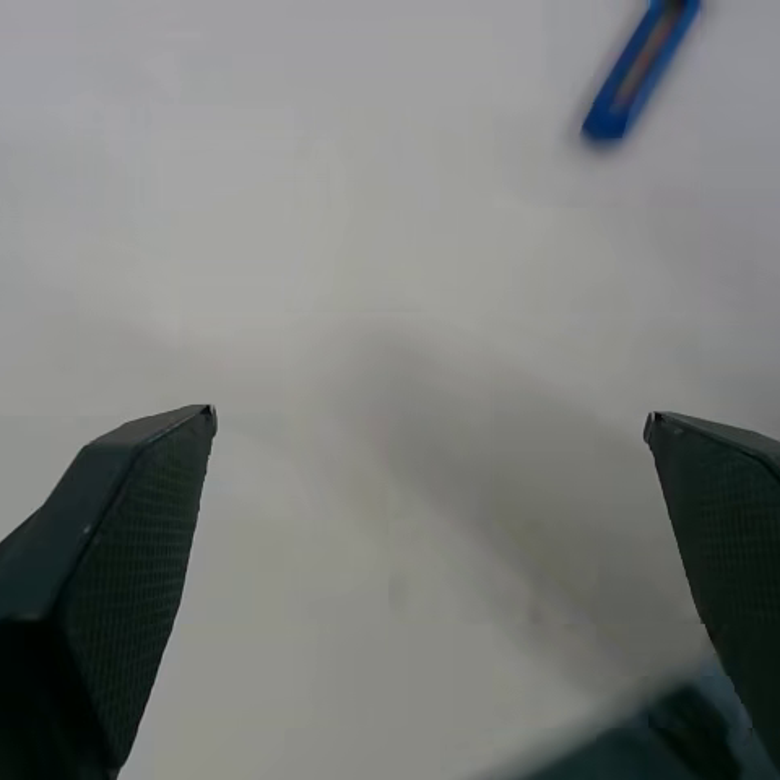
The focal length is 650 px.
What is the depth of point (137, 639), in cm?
7.2
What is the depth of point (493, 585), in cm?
14.4
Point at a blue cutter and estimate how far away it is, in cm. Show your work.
Location: (644, 70)
Edges: (619, 56), (659, 79)
Span in pixels = √((659 - 619)² + (79 - 56)²) = 46 px
True span ≈ 1.4 cm
Depth = focal length · true span / span in pixels = 650 · 1.4 / 46 = 19.8 cm
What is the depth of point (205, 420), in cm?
10.1
